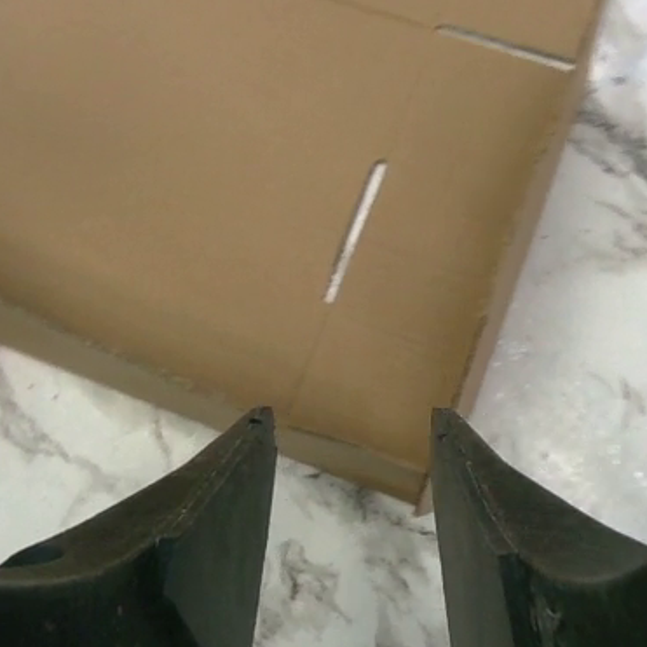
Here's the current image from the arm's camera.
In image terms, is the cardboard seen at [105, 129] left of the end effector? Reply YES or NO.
YES.
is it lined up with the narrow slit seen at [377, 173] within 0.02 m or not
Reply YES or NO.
NO.
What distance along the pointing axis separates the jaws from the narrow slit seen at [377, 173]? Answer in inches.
Approximately 5.6 in.
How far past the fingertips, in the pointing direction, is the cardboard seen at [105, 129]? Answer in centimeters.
Looks like 16.6 cm.
